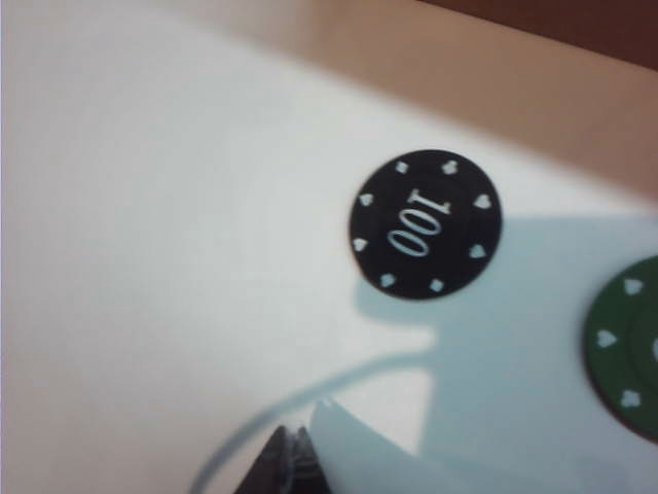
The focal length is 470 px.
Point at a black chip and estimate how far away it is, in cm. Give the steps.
Pixel: (426, 221)
Edges: (357, 258), (495, 189)
Span in the image = sqrt((495 - 357)^2 + (258 - 189)^2) = 154 px
Actual span: about 3.8 cm
Depth = focal length * actual span / span in the image = 470 * 3.8 / 154 = 11.6 cm
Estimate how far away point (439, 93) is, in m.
0.12
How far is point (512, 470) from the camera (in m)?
0.10
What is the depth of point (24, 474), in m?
0.15
